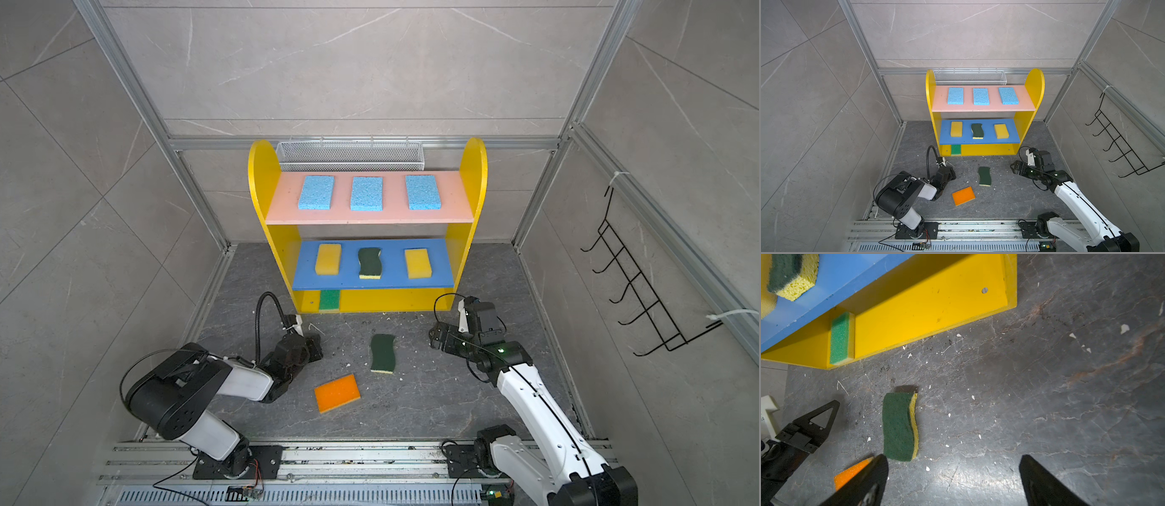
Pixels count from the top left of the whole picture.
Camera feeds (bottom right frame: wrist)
Between the bright green sponge near column 839, row 338 and the loose dark-green wavy sponge near column 897, row 426, the lens is nearest to the loose dark-green wavy sponge.
In reality, the loose dark-green wavy sponge near column 897, row 426 is 6.6cm wide.
